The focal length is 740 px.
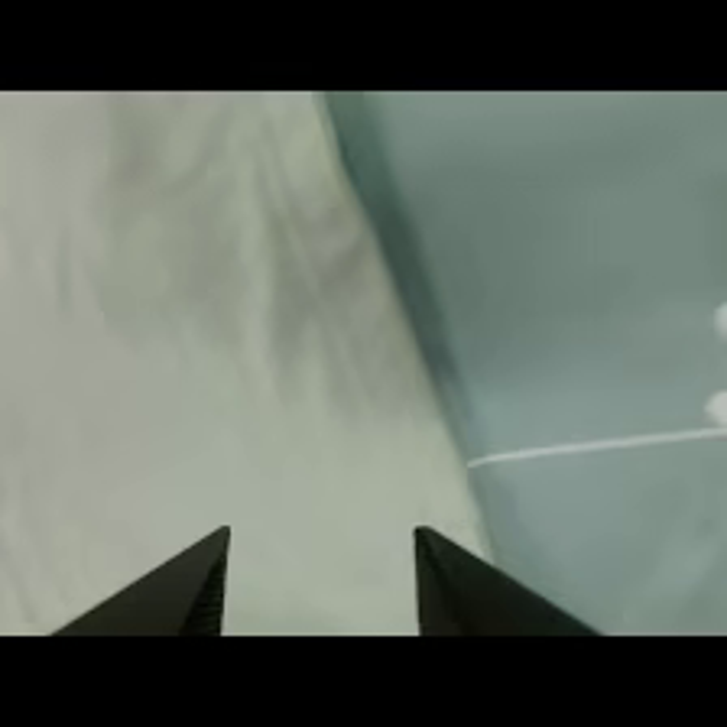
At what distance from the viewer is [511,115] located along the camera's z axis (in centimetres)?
17.6

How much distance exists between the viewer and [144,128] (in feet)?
0.725

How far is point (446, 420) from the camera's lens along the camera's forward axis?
0.212 metres

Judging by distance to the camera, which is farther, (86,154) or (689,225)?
(86,154)

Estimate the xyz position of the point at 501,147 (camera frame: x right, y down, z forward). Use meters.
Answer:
(0.045, -0.062, 0.181)

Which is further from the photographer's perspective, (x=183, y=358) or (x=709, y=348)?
(x=183, y=358)

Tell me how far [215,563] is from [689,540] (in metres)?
0.122

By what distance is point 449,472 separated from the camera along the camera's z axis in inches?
8.57

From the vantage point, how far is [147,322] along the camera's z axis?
9.75 inches

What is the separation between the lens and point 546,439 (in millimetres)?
201

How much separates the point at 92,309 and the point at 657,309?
0.580 ft

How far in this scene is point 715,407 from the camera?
0.588ft

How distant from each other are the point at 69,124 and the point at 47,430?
115mm

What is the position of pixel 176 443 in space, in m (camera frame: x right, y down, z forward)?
(-0.049, 0.014, 0.261)

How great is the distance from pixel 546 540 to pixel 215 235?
0.433ft

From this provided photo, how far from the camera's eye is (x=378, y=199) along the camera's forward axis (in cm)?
19.8

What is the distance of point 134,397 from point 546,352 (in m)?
0.143

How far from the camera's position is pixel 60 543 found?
1.013 feet

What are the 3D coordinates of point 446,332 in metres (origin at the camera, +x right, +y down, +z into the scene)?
(0.036, -0.019, 0.203)

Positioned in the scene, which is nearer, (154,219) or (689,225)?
(689,225)

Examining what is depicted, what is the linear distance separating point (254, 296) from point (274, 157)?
41mm
